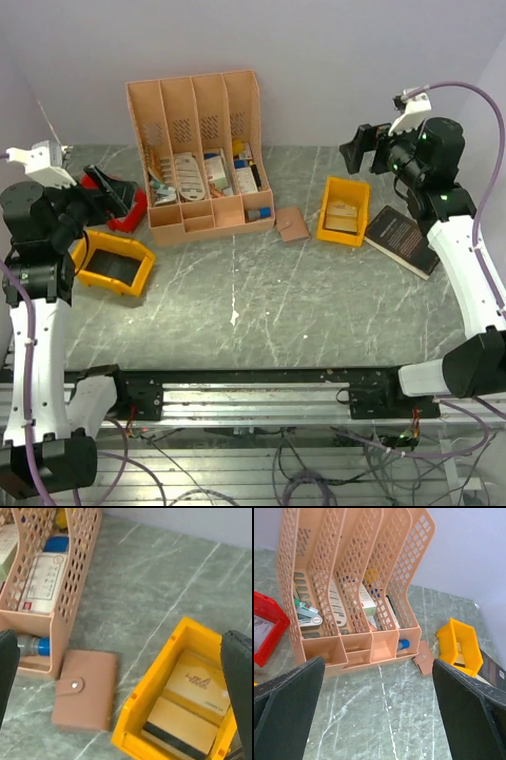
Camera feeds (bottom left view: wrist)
The distance between the lens and the card holder at (86,689) is 0.467 metres.
A gripper closing on the card holder at (86,689) needs an opening of about 0.080 metres.
